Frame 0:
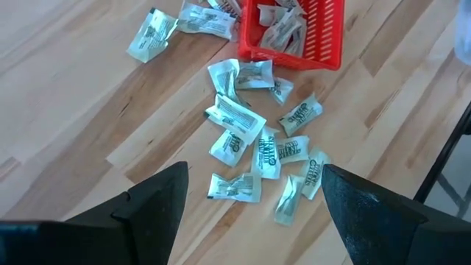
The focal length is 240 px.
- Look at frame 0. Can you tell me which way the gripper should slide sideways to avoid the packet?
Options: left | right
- left
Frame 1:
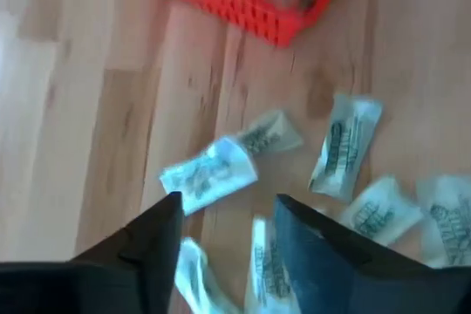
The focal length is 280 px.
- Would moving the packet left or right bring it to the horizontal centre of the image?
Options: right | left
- left
